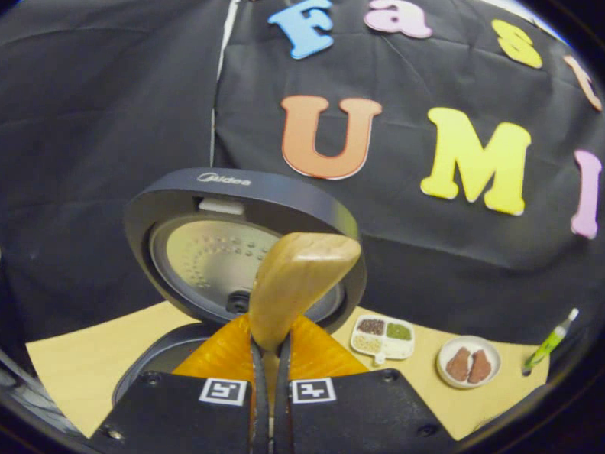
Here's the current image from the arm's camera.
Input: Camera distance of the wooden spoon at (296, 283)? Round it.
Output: 9 centimeters
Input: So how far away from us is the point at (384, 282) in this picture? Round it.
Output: 72 centimeters
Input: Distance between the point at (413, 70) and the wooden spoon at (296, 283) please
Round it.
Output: 82 centimeters
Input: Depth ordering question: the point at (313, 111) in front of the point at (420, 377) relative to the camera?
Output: no
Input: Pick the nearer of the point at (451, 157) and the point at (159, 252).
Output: the point at (159, 252)
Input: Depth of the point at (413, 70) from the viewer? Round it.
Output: 55 centimeters
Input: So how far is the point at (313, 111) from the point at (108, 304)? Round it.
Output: 128 centimeters
